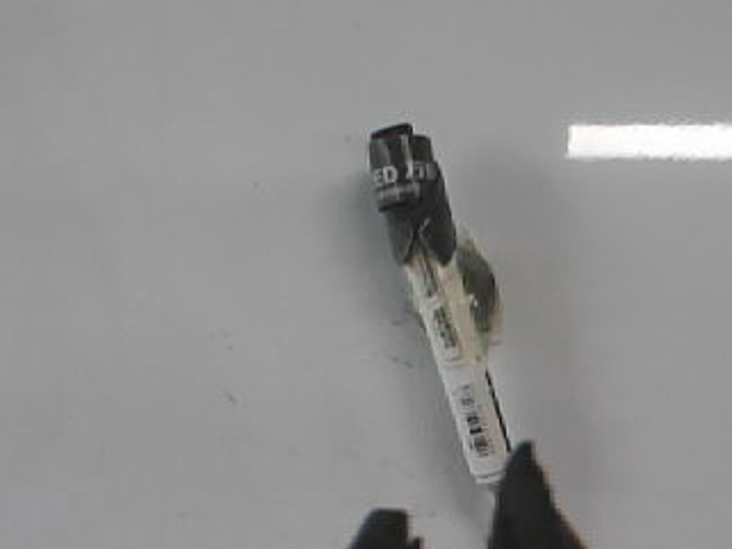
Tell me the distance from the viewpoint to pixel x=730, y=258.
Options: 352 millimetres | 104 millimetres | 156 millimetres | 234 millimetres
352 millimetres
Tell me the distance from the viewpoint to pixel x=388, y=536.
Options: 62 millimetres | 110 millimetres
110 millimetres
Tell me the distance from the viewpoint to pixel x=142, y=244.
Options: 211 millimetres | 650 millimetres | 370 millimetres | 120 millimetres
370 millimetres
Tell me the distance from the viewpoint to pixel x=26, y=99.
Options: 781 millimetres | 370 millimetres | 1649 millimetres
370 millimetres
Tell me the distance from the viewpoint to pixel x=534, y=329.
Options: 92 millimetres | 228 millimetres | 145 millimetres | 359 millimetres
359 millimetres
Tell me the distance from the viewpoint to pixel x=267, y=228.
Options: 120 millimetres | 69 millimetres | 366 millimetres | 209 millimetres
366 millimetres
